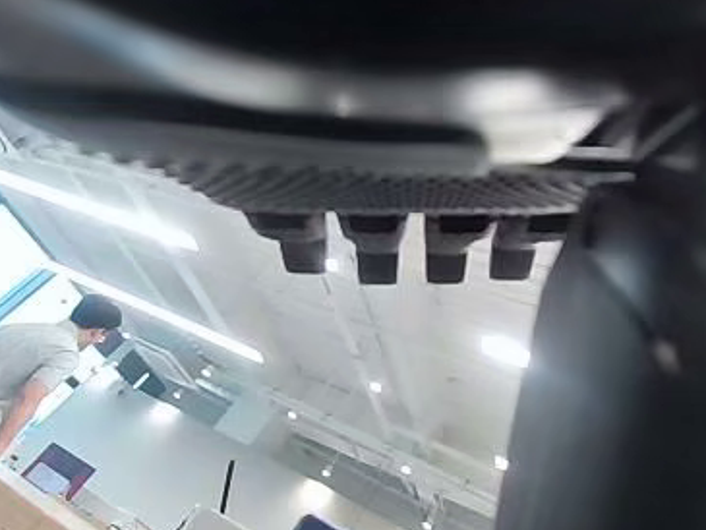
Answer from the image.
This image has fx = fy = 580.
Prompt: the depth at the spot at pixel 538,124?
Response: approximately 55 mm

Prompt: From where this photo was taken, how far away is the spot at pixel 302,196?
Response: approximately 78 mm

Prompt: Estimate the camera's range to the spot at pixel 393,26.
Response: approximately 49 mm

Prompt: What distance separates the spot at pixel 606,49 from the camera?
Response: approximately 47 mm

Prompt: Camera-to-spot at pixel 409,149 range?
Response: approximately 63 mm

Prompt: Tell me how far it is between the spot at pixel 153,84 and the spot at pixel 302,196.
Response: approximately 27 mm

Prompt: distance from camera to the spot at pixel 364,175?
Response: approximately 70 mm

